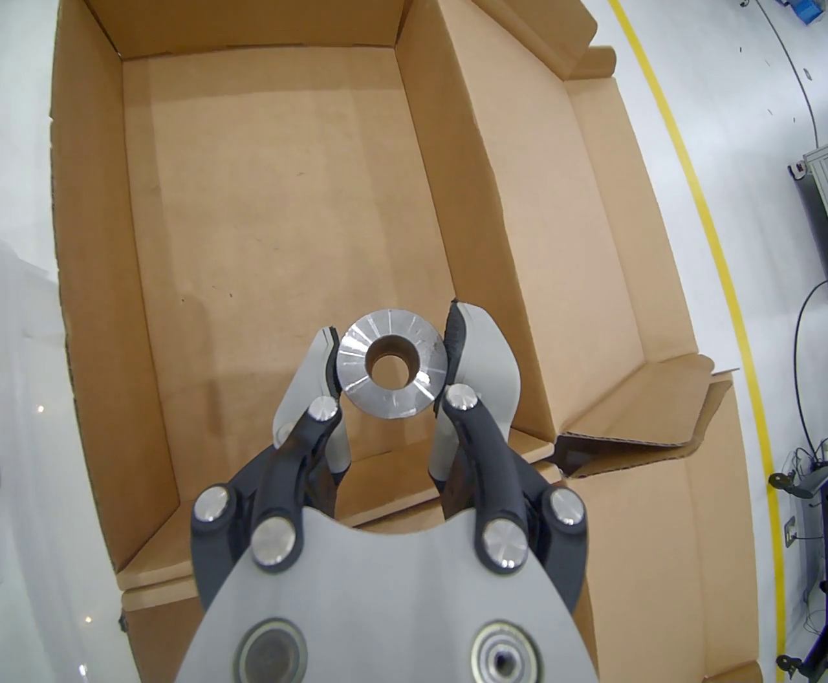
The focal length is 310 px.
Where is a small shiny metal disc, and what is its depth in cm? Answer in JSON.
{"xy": [398, 333], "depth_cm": 11.5}
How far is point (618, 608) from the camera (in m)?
0.171
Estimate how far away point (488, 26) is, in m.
0.217
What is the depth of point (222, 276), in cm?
19.7
